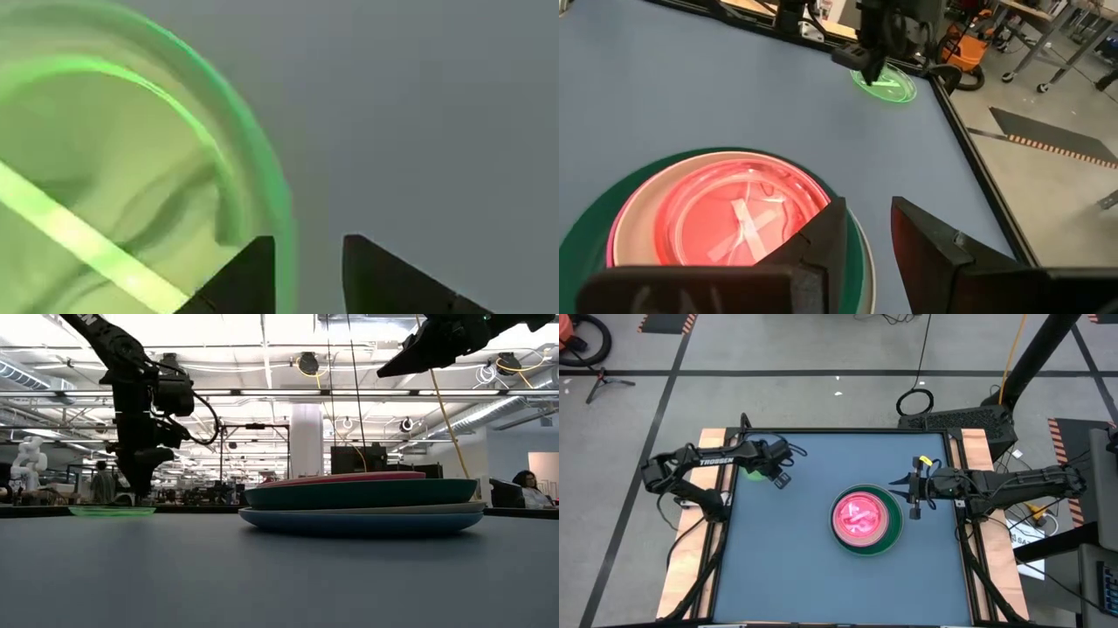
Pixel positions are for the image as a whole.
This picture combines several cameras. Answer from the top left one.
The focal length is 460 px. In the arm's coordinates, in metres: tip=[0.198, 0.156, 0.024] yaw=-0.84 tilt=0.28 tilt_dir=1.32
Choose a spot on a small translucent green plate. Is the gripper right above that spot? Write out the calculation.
Small translucent green plate: at (47, 193)
Spot straight below the gripper: (311, 245)
Gap right in the picture ≈ -0.085 m
Gap up in the picture ≈ 0.012 m
Picture right, in the arm's axes = (cos(yaw), sin(yaw)) = (cos(-0.84), sin(-0.84)) = (0.667, -0.745)
Picture up, in the arm's axes = (-sin(yaw), cos(yaw)) = (0.745, 0.667)
Move = gap right * picture right + gap up * picture up = -0.085 * (0.667, -0.745) + 0.012 * (0.745, 0.667) = (-0.048, 0.071) m
Goal = tip + move = (0.198, 0.156) + (-0.048, 0.071) = (0.150, 0.227) m
Length of the move = sqrt((-0.048)^2 + 0.071^2) = 0.086 m
Lined up (within 0.02 m)? 0.086 >= 0.02, so no
